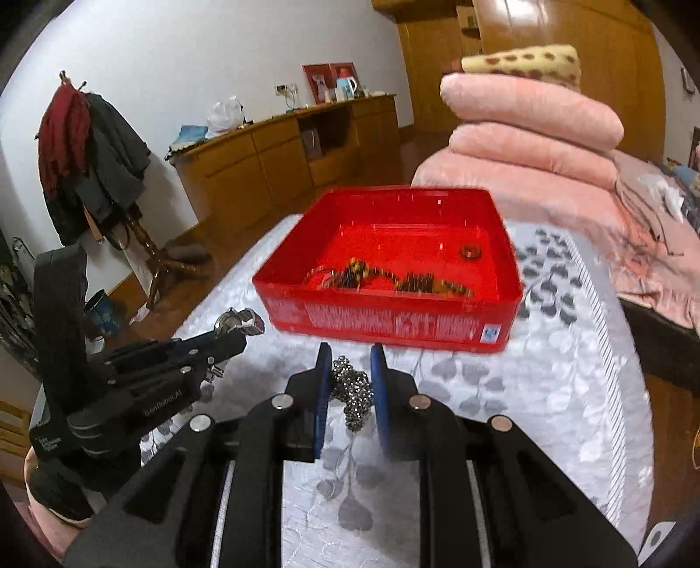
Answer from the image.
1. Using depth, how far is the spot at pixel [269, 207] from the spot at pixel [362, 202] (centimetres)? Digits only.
145.0
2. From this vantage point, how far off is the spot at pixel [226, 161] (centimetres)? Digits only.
132.0
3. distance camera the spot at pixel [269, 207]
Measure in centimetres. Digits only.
167.5
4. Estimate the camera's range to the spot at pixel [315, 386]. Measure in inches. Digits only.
3.5
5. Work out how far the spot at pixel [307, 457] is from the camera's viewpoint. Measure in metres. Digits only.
0.066
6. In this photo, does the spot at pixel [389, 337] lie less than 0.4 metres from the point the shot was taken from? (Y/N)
Y.
